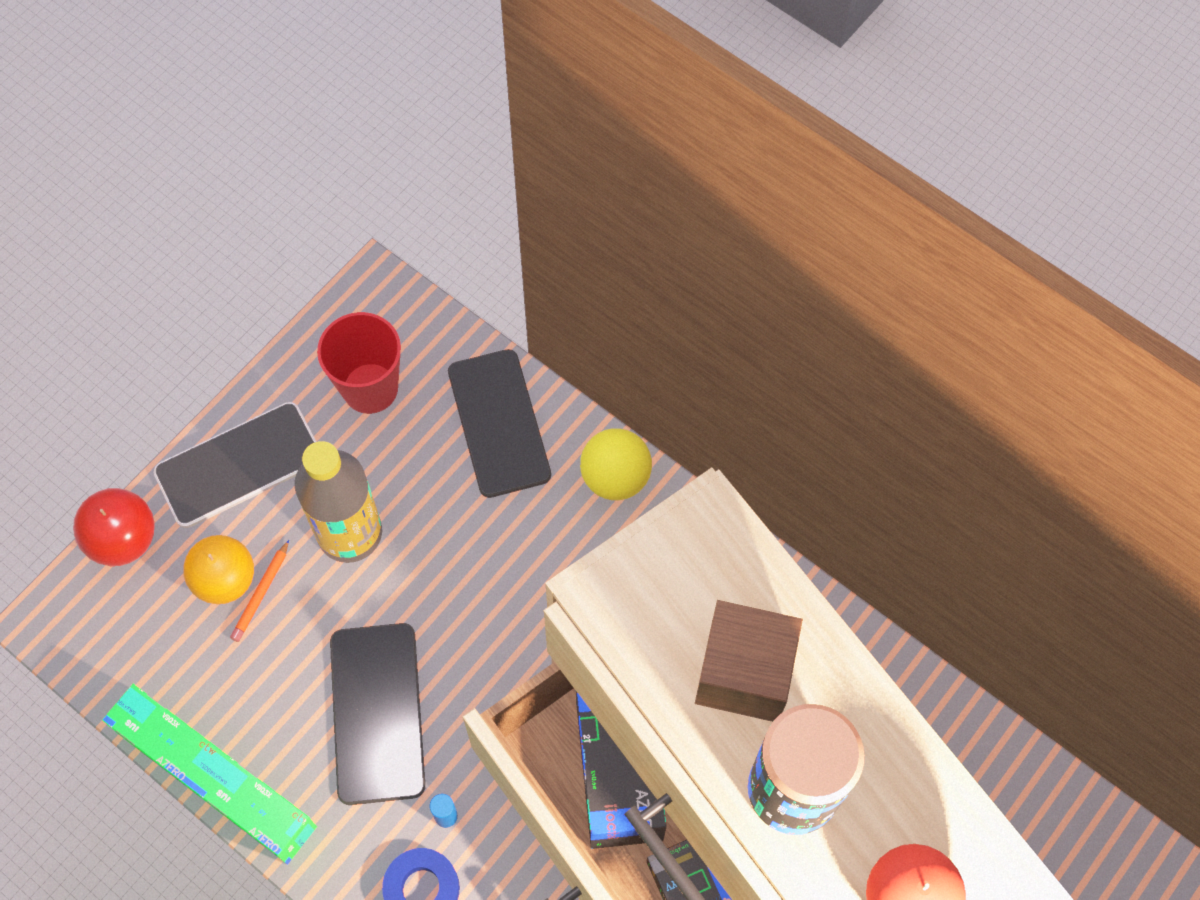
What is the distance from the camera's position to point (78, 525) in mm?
1490

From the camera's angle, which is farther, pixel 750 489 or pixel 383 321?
pixel 750 489

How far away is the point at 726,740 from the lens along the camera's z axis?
1207 millimetres

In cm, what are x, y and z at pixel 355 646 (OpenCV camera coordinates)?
(-22.0, 17.7, 149.8)

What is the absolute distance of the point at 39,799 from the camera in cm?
213.4

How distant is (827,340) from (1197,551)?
16.22 inches

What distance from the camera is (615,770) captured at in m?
1.38

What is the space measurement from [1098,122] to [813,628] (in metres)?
1.57

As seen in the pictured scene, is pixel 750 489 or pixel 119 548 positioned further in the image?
pixel 750 489

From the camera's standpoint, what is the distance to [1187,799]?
1971 mm

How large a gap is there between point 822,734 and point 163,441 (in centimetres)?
146.7

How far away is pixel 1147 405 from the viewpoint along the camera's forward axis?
1398mm

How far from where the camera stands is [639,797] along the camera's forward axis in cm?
137.2

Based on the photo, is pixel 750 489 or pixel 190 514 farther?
pixel 750 489

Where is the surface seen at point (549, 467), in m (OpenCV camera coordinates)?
(-0.047, 0.016, 1.567)

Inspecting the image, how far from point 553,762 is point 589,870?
161 mm

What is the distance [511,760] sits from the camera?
1341 millimetres
